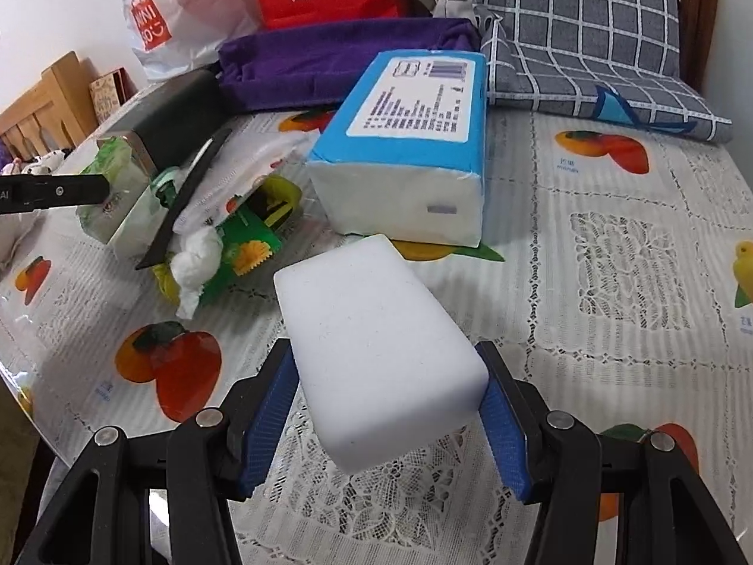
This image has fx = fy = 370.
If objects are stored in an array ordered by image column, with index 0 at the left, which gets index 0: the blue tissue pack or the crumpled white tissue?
the crumpled white tissue
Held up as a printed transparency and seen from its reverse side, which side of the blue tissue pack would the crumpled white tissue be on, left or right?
right
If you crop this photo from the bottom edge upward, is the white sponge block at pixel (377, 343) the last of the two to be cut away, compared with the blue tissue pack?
no
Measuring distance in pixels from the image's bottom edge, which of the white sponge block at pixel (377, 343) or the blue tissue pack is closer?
the white sponge block
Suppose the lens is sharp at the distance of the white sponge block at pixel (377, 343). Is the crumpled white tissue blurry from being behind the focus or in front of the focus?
behind the focus
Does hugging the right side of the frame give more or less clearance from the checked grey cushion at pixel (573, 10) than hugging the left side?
less
